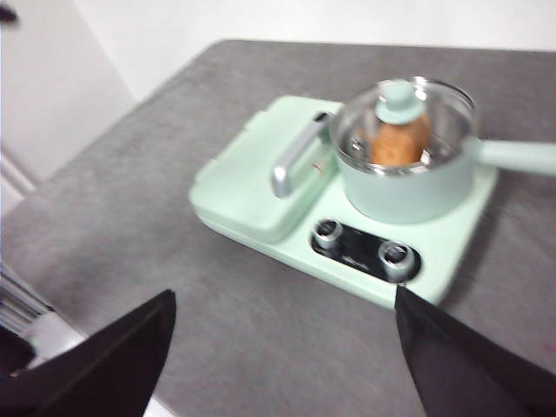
[request] what is distance of the brown-orange potato near (398, 144) to the camera
In millimeters, please. Just the number.
[reply] 431
[request] Quick one: depth of the surface at (109, 238) in millimeters? Just the number.
[reply] 667
[request] Would the surface at (261, 155) be farther from the viewpoint than the surface at (163, 382)?
[reply] yes
[request] How far off is the surface at (81, 229) from whoever took this picture in millimeters? Just the number.
[reply] 702
[request] As seen in the photo, which lies farther from the camera: the surface at (486, 81) or the surface at (468, 155)?
[reply] surface at (486, 81)
[request] Estimate the distance between the camera and the surface at (221, 129). In millimeters, please. Just the number.
[reply] 799
[request] What's the 3D distance the surface at (221, 129) to the brown-orange potato near (398, 144) in millimeters? Just the number.
[reply] 455
